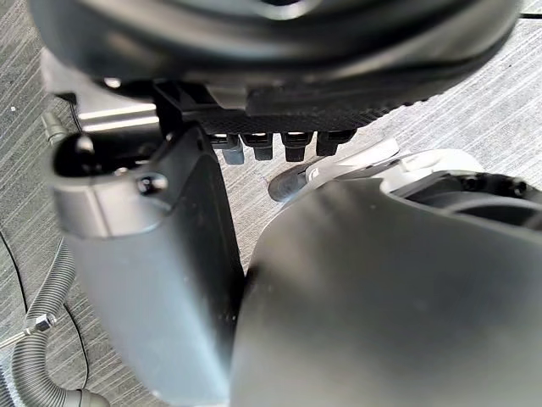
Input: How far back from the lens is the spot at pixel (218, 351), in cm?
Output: About 6.3 centimetres.
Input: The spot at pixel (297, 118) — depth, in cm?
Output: Looks like 9.2 centimetres.
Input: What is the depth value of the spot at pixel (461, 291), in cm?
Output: 5.5 centimetres.
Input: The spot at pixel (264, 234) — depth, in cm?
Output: Around 9.8 centimetres.
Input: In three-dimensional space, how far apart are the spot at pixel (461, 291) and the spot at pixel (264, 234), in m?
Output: About 0.062 metres, straight-line.
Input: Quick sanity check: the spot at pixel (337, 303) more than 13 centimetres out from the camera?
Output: no
